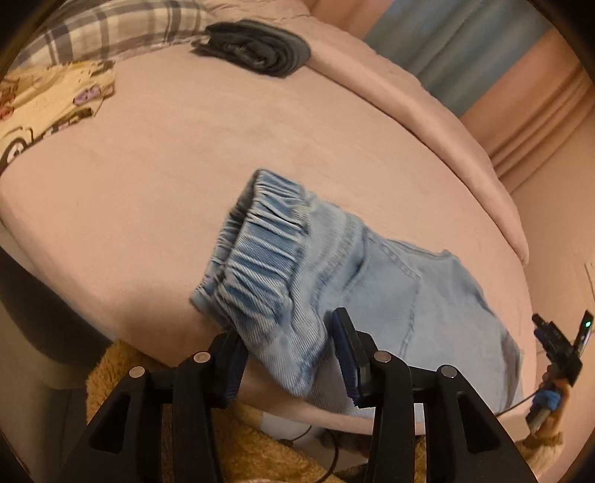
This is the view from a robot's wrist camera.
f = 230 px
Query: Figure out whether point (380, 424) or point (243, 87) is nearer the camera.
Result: Should be point (380, 424).
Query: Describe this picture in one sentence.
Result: Black gripper jaws are at a light blue denim garment with a gathered waistband, with a dark folded cloth and other fabric items farther back and another gripper device at the right edge.
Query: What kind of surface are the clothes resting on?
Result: They are on a bed covered with a plain pinkish sheet.
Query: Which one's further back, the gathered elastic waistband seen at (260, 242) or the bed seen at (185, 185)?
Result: The bed is farther.
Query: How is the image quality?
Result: The picture is a little soft and grainy, with warm, fairly dim lighting and dark corners.
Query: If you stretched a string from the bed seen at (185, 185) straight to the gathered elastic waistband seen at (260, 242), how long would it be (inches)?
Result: Looks like 4.5 inches.
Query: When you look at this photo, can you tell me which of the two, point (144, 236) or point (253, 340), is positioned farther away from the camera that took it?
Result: Looks like point (144, 236).
